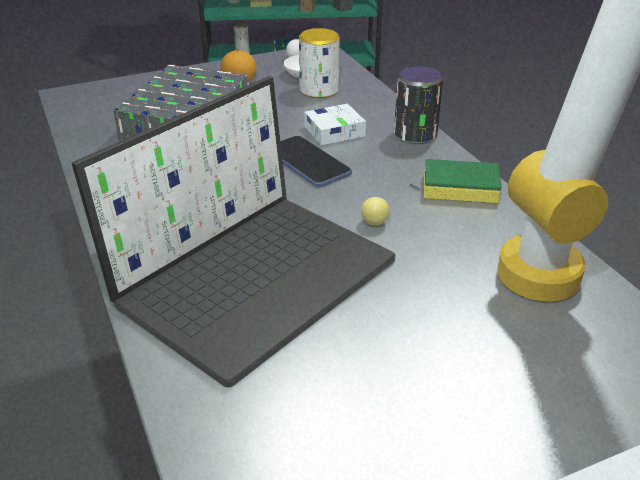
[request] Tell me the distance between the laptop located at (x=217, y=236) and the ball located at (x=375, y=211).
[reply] About 21.9cm.
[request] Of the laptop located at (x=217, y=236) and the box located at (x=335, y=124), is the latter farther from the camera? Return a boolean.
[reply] True
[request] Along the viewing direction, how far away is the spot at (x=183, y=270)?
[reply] About 93.8cm.
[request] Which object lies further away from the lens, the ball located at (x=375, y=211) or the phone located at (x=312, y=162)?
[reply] The phone.
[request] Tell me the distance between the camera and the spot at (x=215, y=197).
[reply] About 96.3cm.
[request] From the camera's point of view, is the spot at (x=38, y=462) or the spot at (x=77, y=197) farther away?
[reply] The spot at (x=38, y=462).
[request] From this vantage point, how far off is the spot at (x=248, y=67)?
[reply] About 138.4cm.
